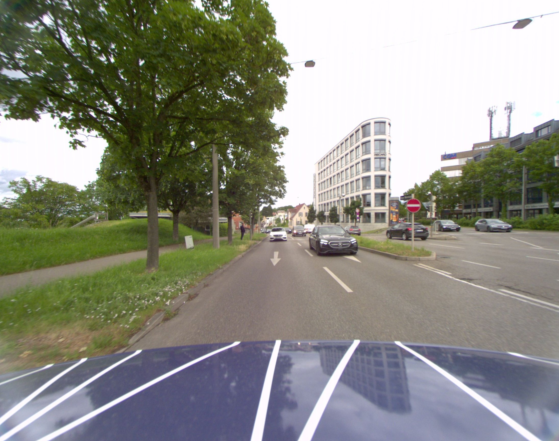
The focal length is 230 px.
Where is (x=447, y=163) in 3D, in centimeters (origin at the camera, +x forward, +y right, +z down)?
(7098, 5092, -1739)

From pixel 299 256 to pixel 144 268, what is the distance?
292 inches

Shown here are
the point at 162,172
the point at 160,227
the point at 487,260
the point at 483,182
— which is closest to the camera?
the point at 162,172

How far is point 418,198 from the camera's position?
73335mm

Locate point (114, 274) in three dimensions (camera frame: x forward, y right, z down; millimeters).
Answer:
(6822, -4886, 1605)

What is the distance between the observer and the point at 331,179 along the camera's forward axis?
65.5 m

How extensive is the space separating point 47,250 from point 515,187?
55.4 metres

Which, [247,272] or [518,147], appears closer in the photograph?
[247,272]

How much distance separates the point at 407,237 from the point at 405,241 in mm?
799

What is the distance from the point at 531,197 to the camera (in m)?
40.0

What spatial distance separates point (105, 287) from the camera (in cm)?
527

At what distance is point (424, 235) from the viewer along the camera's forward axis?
17.3m

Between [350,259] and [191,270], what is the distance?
6.87 metres

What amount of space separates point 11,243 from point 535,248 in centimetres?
2510

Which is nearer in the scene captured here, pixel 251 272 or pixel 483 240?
pixel 251 272

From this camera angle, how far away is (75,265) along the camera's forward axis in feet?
30.6

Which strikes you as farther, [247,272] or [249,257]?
[249,257]

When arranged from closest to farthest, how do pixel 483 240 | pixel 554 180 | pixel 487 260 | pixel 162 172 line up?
pixel 162 172, pixel 487 260, pixel 483 240, pixel 554 180

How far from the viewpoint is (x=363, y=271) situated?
802 cm

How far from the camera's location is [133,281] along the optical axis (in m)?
6.29

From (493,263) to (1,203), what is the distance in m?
69.2

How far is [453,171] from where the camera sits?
70.0 metres

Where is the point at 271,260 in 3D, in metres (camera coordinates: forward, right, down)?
(11.12, -0.37, 1.93)
